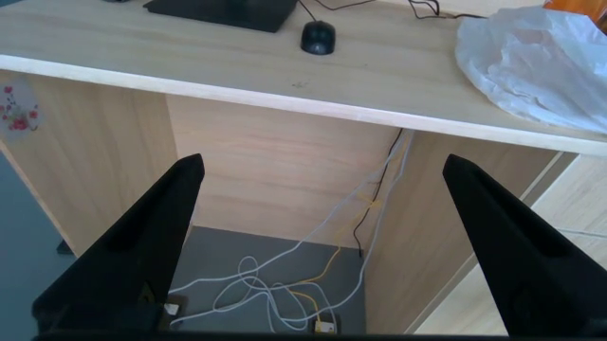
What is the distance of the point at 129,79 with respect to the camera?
1.147ft

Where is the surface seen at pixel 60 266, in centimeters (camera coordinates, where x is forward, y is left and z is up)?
(113.6, 89.1, -31.5)

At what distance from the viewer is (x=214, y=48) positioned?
42.3 cm

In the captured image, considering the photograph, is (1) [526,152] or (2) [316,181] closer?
(1) [526,152]

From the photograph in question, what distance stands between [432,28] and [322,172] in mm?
538

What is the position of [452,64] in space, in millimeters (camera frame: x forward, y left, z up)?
(475, -225, 175)

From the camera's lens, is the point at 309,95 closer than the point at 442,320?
Yes

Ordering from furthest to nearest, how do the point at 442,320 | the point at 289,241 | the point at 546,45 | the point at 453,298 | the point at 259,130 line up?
the point at 289,241 > the point at 259,130 > the point at 442,320 > the point at 453,298 > the point at 546,45

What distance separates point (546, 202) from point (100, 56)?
1.991ft

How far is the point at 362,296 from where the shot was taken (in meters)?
1.15

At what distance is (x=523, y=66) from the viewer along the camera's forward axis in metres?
0.37

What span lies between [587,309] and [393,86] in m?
0.36

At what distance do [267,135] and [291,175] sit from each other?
16.9cm

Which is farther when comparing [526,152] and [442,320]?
[442,320]

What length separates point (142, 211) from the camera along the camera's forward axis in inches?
3.63

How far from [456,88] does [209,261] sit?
1.04m

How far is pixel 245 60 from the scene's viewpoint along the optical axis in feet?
1.33

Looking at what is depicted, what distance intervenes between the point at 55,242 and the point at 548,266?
151.3cm

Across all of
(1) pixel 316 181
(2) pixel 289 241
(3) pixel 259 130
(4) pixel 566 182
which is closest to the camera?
(4) pixel 566 182

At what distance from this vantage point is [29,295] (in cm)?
105.5

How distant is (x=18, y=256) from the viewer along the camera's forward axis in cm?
113.4

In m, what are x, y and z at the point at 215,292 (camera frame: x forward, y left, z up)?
(1.108, 0.315, -0.398)

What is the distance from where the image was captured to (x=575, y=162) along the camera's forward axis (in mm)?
382
